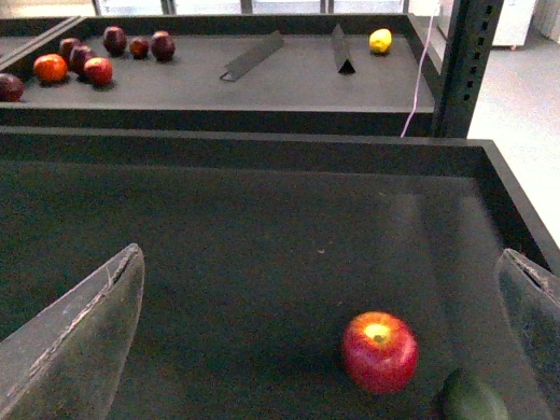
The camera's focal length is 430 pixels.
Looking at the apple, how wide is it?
Roughly 0.079 m.
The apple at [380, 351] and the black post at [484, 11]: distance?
Roughly 0.522 m.
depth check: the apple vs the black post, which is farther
The black post.
